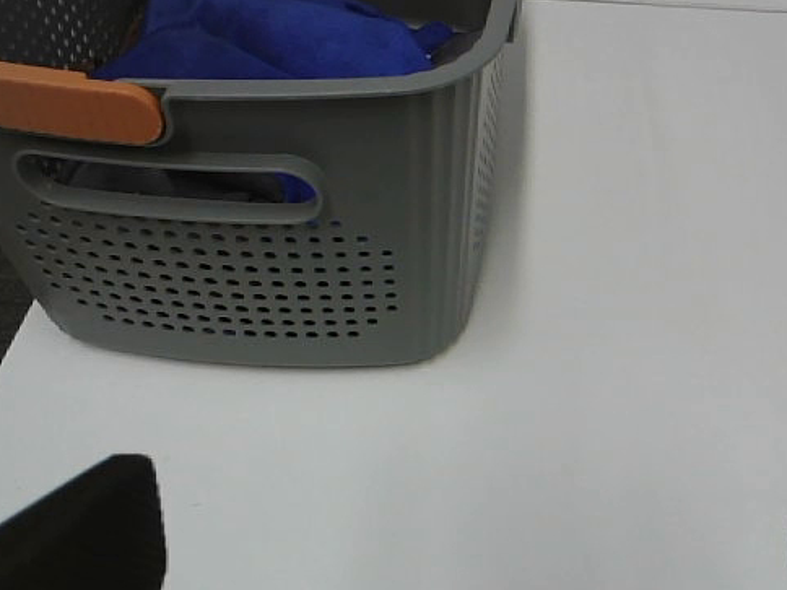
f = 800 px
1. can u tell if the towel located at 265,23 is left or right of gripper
left
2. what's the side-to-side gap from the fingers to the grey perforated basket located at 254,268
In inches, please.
left 3.9 inches
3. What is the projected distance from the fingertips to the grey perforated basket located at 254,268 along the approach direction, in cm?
approximately 24.5 centimetres
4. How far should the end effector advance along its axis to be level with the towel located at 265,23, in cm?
approximately 39.7 centimetres
